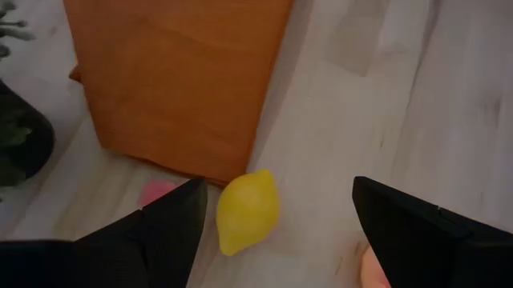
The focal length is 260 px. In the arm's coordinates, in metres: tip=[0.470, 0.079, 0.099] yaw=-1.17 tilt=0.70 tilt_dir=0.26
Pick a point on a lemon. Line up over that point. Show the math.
Lemon: at (247, 210)
Going straight down, the gripper lands at: (262, 208)
Gap right in the picture ≈ -0.010 m
Gap up in the picture ≈ -0.001 m
Picture right, in the arm's axes = (cos(yaw), sin(yaw)) = (cos(-1.17), sin(-1.17)) = (0.390, -0.921)
Picture up, in the arm's axes = (-sin(yaw), cos(yaw)) = (0.921, 0.390)
Move = gap right * picture right + gap up * picture up = -0.010 * (0.390, -0.921) + (-0.001) * (0.921, 0.390) = (-0.005, 0.009) m
Target = tip + move = (0.470, 0.079) + (-0.005, 0.009) = (0.465, 0.088) m
Length of the move = sqrt((-0.005)^2 + 0.009^2) = 0.010 m
Lined up before moving (within 0.02 m)? 0.010 < 0.02, so yes
